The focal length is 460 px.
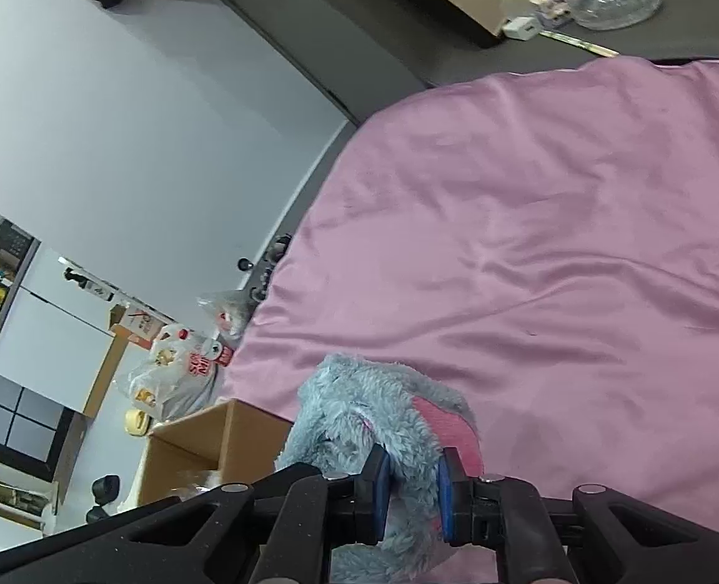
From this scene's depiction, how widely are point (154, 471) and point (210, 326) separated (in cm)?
110.1

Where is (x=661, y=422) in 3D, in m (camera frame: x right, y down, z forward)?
(0.152, 0.064, 0.193)

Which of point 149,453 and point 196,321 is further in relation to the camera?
point 196,321

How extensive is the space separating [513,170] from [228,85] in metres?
1.28

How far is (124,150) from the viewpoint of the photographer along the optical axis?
3.976 ft

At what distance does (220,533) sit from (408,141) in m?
0.47

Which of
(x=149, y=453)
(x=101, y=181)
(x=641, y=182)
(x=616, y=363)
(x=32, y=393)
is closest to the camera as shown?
(x=616, y=363)

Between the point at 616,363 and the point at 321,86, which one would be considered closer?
the point at 616,363

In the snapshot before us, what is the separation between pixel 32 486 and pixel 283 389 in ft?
10.24

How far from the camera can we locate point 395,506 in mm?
123

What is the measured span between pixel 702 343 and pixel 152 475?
0.44 metres

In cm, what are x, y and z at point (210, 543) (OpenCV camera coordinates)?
(-2.6, 4.0, 6.6)

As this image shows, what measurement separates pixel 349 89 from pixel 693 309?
1.47 m

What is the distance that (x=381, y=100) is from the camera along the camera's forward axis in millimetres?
1451

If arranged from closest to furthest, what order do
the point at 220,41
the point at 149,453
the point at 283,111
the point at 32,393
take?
the point at 149,453 < the point at 220,41 < the point at 283,111 < the point at 32,393

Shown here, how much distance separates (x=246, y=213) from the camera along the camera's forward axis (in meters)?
1.49

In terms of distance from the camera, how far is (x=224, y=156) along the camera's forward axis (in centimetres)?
140.5

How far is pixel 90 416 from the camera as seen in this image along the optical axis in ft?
7.47

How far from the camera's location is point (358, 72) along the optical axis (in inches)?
53.93

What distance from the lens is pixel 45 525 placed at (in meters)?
2.20

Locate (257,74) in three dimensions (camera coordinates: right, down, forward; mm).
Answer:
(-351, -725, 1408)

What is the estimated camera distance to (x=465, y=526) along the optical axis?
88mm
